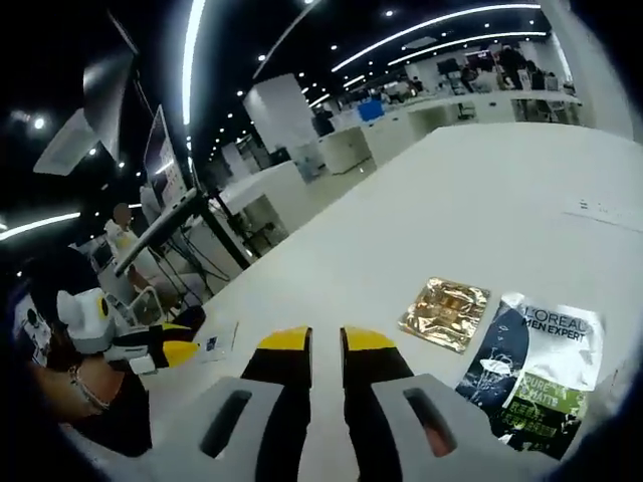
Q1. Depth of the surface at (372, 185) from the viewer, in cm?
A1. ~47.9 cm

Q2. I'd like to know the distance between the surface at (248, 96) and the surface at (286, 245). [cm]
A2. ~521.2 cm

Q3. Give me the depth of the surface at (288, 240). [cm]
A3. ~42.5 cm

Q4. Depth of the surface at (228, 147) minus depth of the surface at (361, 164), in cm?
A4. ~99.2 cm

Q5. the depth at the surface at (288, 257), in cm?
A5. ~36.6 cm

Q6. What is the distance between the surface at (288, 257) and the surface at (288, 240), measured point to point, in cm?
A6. ~6.6 cm

